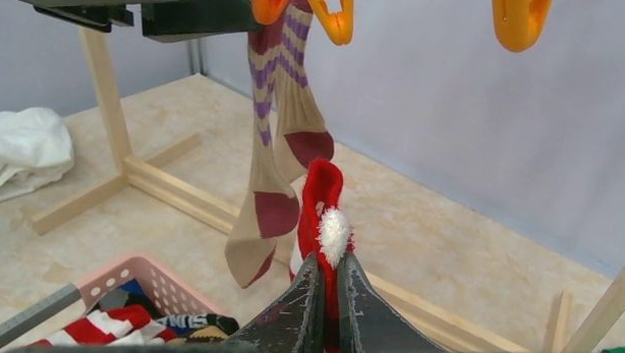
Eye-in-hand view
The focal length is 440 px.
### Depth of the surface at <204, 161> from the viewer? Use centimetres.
71.2 centimetres

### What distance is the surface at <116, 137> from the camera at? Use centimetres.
60.6 centimetres

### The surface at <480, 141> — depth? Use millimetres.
631 millimetres

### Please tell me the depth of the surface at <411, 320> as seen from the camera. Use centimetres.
47.0 centimetres

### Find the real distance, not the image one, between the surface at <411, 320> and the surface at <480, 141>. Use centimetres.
29.8 centimetres

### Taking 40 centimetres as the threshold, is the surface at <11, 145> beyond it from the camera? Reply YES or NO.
YES

